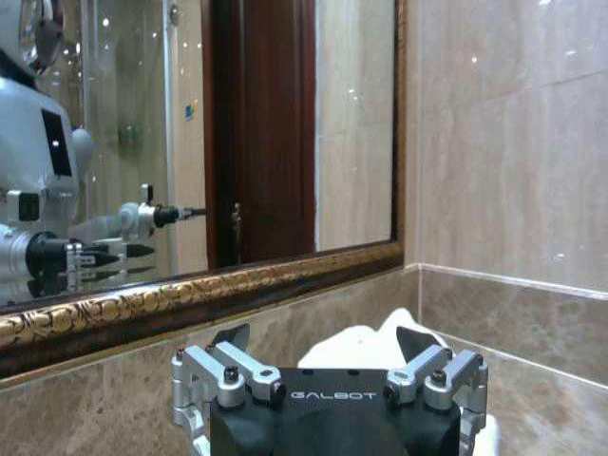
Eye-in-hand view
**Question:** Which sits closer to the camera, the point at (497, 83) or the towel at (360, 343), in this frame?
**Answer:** the towel at (360, 343)

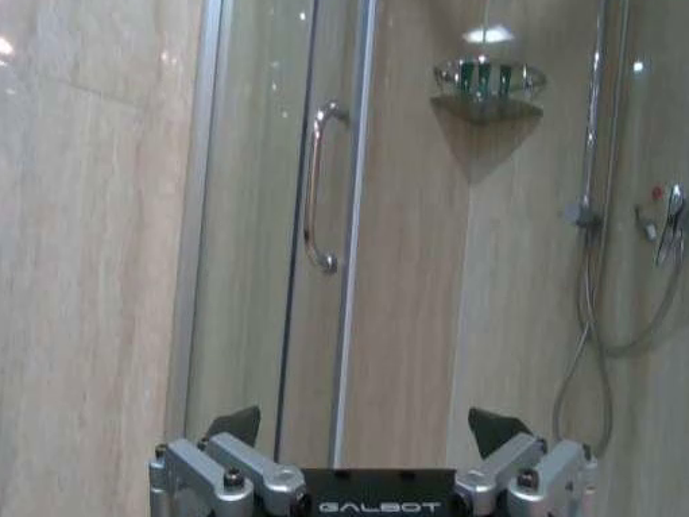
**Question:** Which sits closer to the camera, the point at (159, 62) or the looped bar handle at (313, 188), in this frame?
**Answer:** the looped bar handle at (313, 188)

